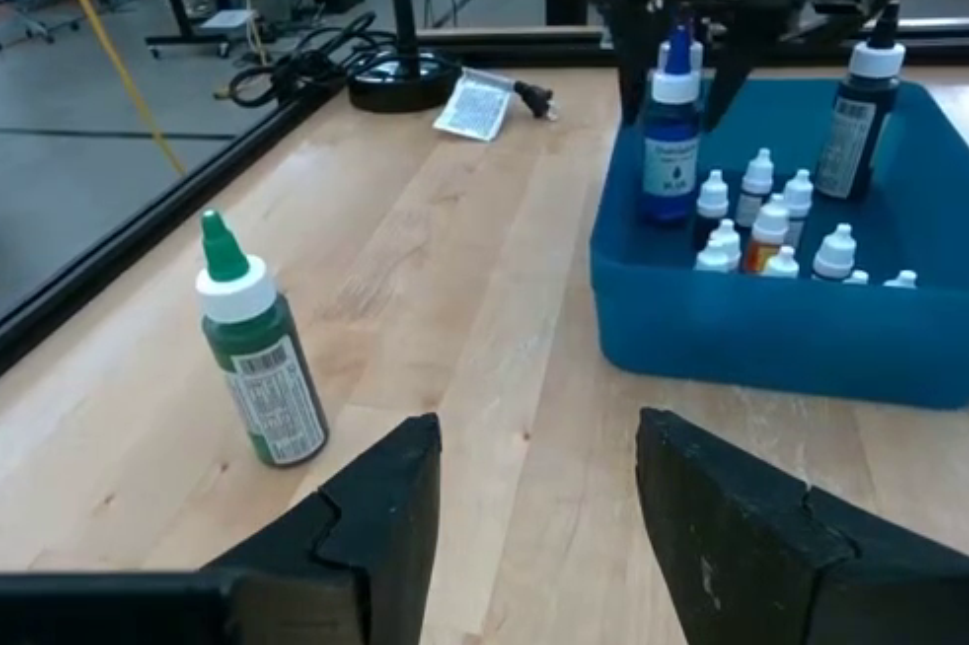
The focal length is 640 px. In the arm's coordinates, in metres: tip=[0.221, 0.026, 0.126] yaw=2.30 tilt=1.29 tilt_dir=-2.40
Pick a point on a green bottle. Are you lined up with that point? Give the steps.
Green bottle: pixel (261, 358)
Going straight down, the gripper lands: below the image
Offset right in the image: about -0.100 m
Offset up in the image: about 0.120 m
Image right, in the arm's axes = (cos(yaw), sin(yaw)) = (cos(2.30), sin(2.30)) = (-0.666, 0.746)
Image up, in the arm's axes = (-sin(yaw), cos(yaw)) = (-0.746, -0.666)
Move = offset right * image right + offset up * image up = -0.100 * (-0.666, 0.746) + 0.120 * (-0.746, -0.666) = (-0.023, -0.155) m
Target = tip + move = (0.221, 0.026) + (-0.023, -0.155) = (0.198, -0.129) m
Distance to move = sqrt((-0.023)^2 + (-0.155)^2) = 0.157 m
Lined up (within 0.02 m)? 0.157 >= 0.02, so no
